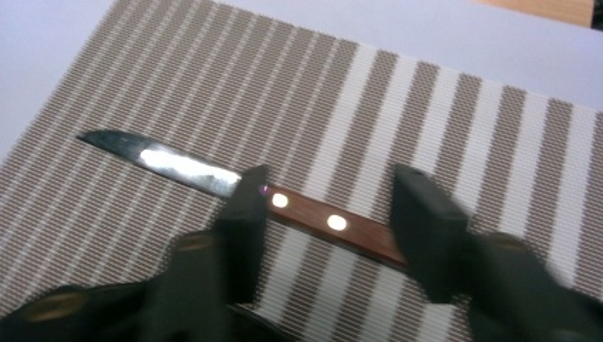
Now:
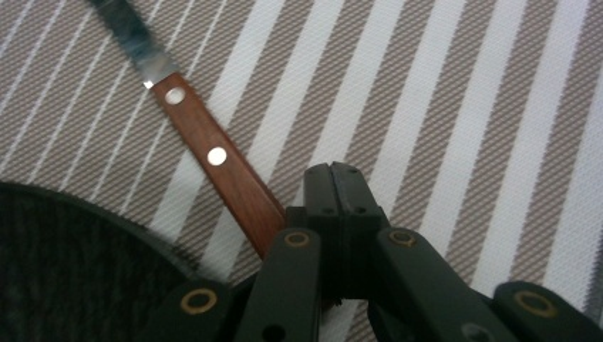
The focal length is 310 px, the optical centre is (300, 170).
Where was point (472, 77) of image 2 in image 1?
[510, 179]
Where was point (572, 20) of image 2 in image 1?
[584, 130]
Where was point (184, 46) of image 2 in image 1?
[274, 158]
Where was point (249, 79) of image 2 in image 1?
[329, 184]
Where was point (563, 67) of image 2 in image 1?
[584, 169]
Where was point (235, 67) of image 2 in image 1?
[317, 175]
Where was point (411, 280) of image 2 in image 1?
on the gripper
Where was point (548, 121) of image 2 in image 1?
[578, 215]
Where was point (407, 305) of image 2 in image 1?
on the gripper
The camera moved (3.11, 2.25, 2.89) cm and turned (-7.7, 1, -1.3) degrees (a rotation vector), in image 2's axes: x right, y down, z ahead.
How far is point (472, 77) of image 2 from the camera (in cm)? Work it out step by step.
Same point in image 1: (510, 179)
Lens distortion: small
Corrected for the turn = (510, 179) rotated by (7.7, -1, 1.3) degrees = (503, 142)
Disparity in y = 142 - 77 = 65 px
Pixels from centre = 142 - 170 = -28 px
Depth = (focal length * move down - pixels from centre * move ahead) / disparity = (310 * 2.25 - (-28) * 2.89) / 65 = (697.5 - (-80.92)) / 65 = 778.42 / 65 = 12.0 cm
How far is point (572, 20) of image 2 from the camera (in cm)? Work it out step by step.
Same point in image 1: (584, 130)
Lens distortion: small
Corrected for the turn = (584, 130) rotated by (7.7, -1, 1.3) degrees = (582, 94)
Disparity in y = 94 - 20 = 74 px
Pixels from centre = 94 - 170 = -76 px
Depth = (focal length * move down - pixels from centre * move ahead) / disparity = (310 * 2.25 - (-76) * 2.89) / 74 = (697.5 - (-219.64)) / 74 = 917.14 / 74 = 12.4 cm
